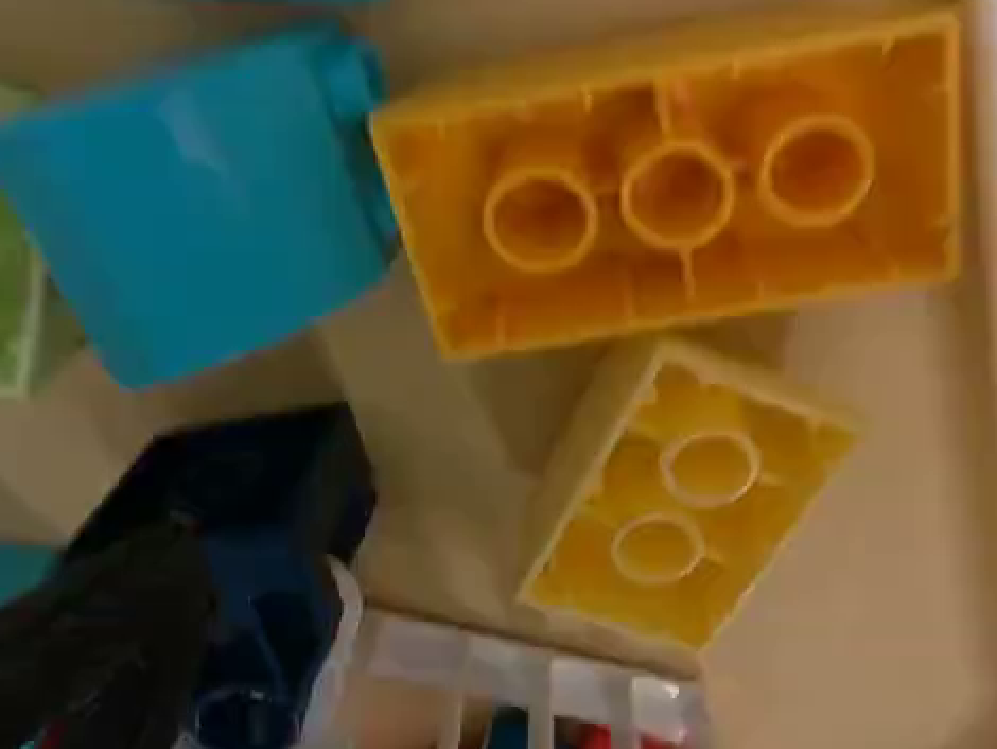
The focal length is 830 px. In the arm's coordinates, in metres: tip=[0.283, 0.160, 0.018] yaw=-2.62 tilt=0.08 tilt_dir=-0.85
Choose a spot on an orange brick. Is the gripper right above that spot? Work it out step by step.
Orange brick: pixel (879, 145)
Where the gripper would land: (618, 442)
Error right in the image ≈ 0.032 m
Error up in the image ≈ 0.043 m
Image right, in the arm's axes = (cos(yaw), sin(yaw)) = (cos(-2.62), sin(-2.62)) = (-0.867, -0.498)
Image up, in the arm's axes = (-sin(yaw), cos(yaw)) = (0.498, -0.867)
Move = error right * image right + error up * image up = 0.032 * (-0.867, -0.498) + 0.043 * (0.498, -0.867) = (-0.006, -0.053) m
Goal = tip + move = (0.283, 0.160) + (-0.006, -0.053) = (0.277, 0.107) m
Length of the move = sqrt((-0.006)^2 + (-0.053)^2) = 0.053 m
Lined up (within 0.02 m)? 0.053 >= 0.02, so no
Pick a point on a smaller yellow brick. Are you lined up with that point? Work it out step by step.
Smaller yellow brick: pixel (711, 510)
Where the gripper would land: (618, 442)
Error right in the image ≈ 0.014 m
Error up in the image ≈ -0.014 m
Image right, in the arm's axes = (cos(yaw), sin(yaw)) = (cos(-2.62), sin(-2.62)) = (-0.867, -0.498)
Image up, in the arm's axes = (-sin(yaw), cos(yaw)) = (0.498, -0.867)
Move = error right * image right + error up * image up = 0.014 * (-0.867, -0.498) + (-0.014) * (0.498, -0.867) = (-0.019, 0.005) m
Goal = tip + move = (0.283, 0.160) + (-0.019, 0.005) = (0.264, 0.165) m
Length of the move = sqrt((-0.019)^2 + 0.005^2) = 0.01965 m
Lined up (within 0.02 m)? 0.01965 < 0.02, so yes
